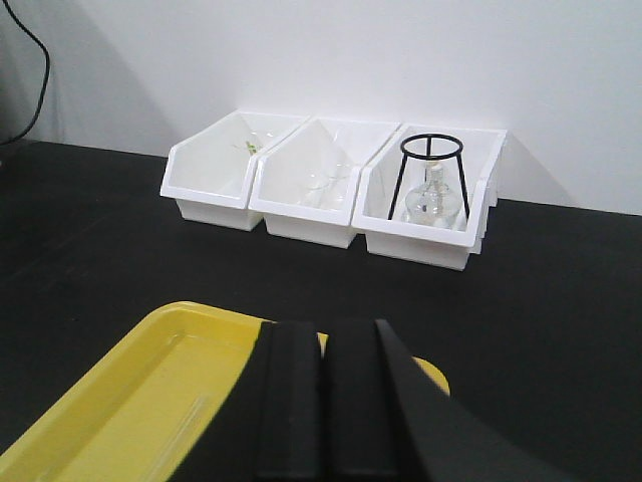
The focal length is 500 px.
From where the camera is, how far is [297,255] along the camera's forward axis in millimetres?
698

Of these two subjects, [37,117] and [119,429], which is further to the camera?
[37,117]

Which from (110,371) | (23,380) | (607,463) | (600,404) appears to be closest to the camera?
(607,463)

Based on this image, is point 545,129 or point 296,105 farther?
point 296,105

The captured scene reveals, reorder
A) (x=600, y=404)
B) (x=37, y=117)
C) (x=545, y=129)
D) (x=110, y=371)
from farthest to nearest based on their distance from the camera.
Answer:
(x=37, y=117), (x=545, y=129), (x=110, y=371), (x=600, y=404)

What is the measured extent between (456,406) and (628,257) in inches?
26.15

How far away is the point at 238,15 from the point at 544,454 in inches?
29.65

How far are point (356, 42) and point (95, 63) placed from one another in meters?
0.567

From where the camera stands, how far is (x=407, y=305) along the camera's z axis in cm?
58.8

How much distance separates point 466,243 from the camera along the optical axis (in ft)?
1.922

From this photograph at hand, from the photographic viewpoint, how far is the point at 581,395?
46.2 centimetres

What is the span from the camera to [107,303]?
639mm

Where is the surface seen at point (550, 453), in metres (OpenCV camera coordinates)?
(0.191, 0.191, 0.415)

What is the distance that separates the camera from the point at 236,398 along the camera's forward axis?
8.7 centimetres

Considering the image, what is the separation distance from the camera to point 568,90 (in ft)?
2.233

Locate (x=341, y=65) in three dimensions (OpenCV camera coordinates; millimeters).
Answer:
(34, -253, 798)

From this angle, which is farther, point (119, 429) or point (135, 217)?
point (135, 217)

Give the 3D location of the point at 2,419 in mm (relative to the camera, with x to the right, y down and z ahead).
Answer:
(-313, 194, 492)

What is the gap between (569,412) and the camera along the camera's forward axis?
0.447 meters

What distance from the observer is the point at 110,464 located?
1.436ft

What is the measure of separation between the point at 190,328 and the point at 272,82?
0.478m

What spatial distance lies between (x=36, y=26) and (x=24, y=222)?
0.450 m
